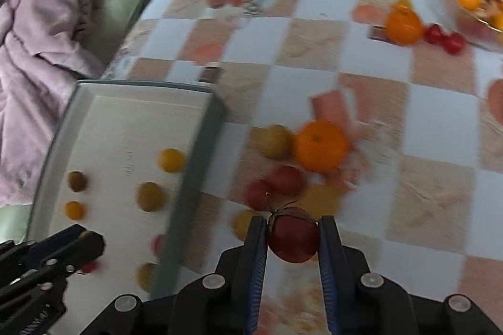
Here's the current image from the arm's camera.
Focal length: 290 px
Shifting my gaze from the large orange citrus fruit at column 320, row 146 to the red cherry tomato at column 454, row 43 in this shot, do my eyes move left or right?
right

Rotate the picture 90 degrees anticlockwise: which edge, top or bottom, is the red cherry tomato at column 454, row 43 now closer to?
top

